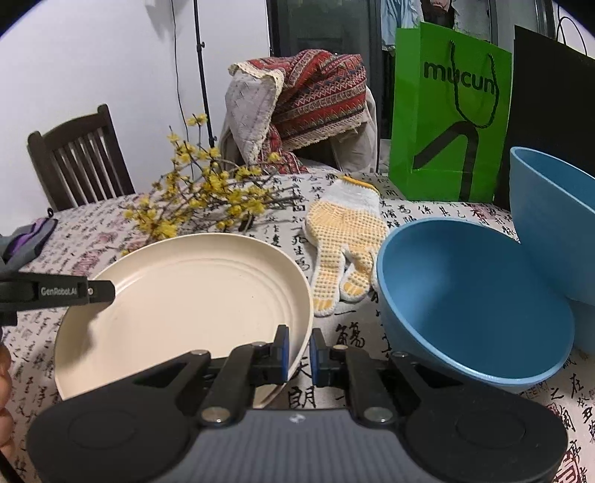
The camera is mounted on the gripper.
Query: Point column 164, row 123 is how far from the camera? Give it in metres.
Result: 1.274m
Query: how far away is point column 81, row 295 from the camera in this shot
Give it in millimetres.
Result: 132mm
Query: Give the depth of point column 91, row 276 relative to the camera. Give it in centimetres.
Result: 28.0cm
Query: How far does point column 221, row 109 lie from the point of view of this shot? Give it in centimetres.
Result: 133.3cm
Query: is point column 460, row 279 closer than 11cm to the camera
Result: no
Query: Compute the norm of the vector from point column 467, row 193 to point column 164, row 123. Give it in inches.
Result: 60.3in
